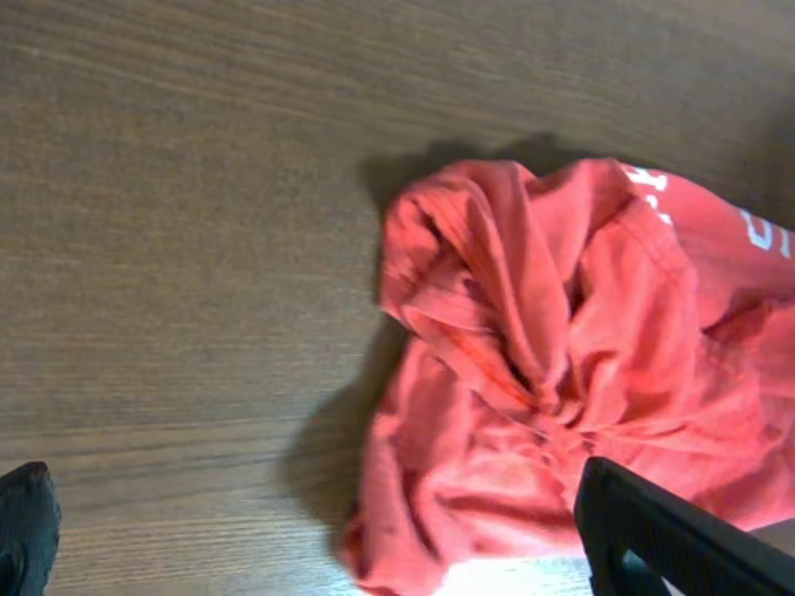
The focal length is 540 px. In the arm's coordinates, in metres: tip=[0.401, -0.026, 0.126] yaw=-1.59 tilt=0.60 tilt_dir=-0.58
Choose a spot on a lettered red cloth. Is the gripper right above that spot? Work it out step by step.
Lettered red cloth: at (623, 315)
Going straight down, the gripper lands at: (203, 392)
Offset right in the image ≈ 0.213 m
Offset up in the image ≈ 0.036 m
Image right, in the arm's axes = (cos(yaw), sin(yaw)) = (cos(-1.59), sin(-1.59)) = (-0.019, -1.000)
Image up, in the arm's axes = (-sin(yaw), cos(yaw)) = (1.000, -0.019)
Move = offset right × image right + offset up × image up = 0.213 × (-0.019, -1.000) + 0.036 × (1.000, -0.019) = (0.032, -0.214) m
Goal = tip + move = (0.401, -0.026) + (0.032, -0.214) = (0.433, -0.240) m
Distance to move = √(0.032² + (-0.214)²) = 0.216 m
Lined up (within 0.02 m)? 0.216 ≥ 0.02, so no
